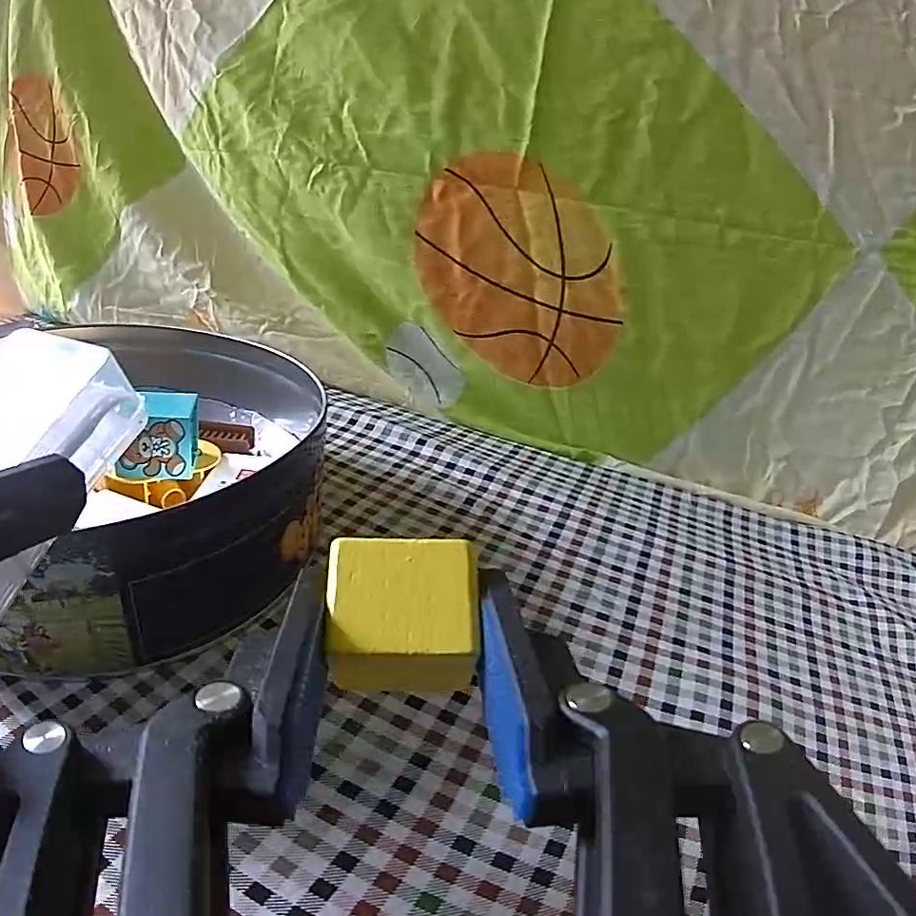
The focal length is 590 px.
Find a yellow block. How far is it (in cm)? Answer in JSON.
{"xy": [403, 628], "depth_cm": 10.5}
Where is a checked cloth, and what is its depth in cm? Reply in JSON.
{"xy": [715, 636], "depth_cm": 25.7}
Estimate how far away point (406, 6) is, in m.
0.332
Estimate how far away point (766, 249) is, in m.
0.313
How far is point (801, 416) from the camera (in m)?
0.345
